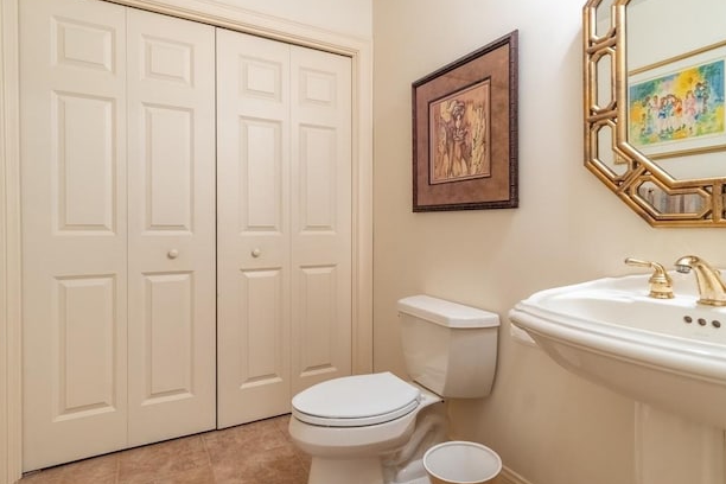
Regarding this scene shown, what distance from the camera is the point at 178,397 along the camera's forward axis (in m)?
1.92

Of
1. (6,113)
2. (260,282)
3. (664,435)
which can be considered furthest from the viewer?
(260,282)

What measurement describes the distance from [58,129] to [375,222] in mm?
1459

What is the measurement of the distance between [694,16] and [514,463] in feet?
4.61

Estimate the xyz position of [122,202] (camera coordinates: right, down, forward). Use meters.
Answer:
(-1.02, -0.17, 1.79)

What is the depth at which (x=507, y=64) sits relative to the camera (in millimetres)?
1424

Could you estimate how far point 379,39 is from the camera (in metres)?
2.23

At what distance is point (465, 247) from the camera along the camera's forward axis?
164 cm

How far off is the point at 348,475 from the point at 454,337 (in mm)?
555

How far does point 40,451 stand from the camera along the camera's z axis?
1.68 meters

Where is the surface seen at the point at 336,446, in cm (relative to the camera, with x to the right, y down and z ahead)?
(-8, 59, 123)

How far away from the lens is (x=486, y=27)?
5.02ft

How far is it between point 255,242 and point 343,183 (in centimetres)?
57

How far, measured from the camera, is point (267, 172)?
2.08m

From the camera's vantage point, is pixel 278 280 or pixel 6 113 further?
pixel 278 280

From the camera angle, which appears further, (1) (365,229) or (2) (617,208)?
(1) (365,229)

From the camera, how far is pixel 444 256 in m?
1.76

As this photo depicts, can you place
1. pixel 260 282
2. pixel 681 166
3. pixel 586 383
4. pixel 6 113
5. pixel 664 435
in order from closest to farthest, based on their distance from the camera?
pixel 664 435 → pixel 681 166 → pixel 586 383 → pixel 6 113 → pixel 260 282

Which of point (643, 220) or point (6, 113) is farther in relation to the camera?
point (6, 113)

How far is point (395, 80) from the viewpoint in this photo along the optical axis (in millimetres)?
2086

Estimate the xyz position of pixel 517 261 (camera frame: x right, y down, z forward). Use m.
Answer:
(0.52, 0.07, 1.42)

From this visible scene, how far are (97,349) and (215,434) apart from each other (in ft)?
2.11

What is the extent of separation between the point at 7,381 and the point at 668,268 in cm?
219
